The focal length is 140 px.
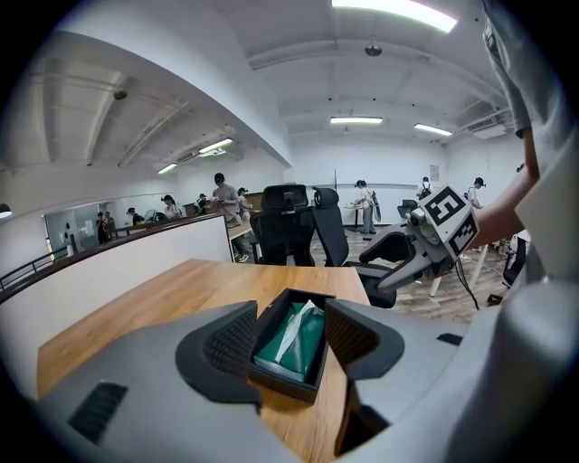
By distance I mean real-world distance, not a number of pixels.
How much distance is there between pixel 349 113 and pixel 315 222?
370.2 centimetres

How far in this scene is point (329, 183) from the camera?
4031mm

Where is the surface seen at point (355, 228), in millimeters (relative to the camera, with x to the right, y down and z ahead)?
(2103, -145, 3990)

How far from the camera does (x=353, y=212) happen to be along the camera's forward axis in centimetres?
408.3

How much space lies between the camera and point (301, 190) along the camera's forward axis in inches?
37.04

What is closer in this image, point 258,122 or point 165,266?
point 165,266

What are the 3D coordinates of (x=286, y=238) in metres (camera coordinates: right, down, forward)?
(-0.017, 0.042, 1.058)

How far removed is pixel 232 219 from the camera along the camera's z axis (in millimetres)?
2375

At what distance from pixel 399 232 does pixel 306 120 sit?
14.309 ft

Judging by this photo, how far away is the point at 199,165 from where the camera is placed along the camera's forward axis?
15.284 ft

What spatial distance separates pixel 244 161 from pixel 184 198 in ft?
10.923

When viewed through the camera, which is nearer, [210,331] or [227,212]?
[210,331]

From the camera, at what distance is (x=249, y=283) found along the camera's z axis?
53.3 cm

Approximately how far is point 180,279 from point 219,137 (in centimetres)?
460.1

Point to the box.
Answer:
[282,382]

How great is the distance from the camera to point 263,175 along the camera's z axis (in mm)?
4436

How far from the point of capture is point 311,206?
3.084 ft

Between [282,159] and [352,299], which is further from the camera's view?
[282,159]
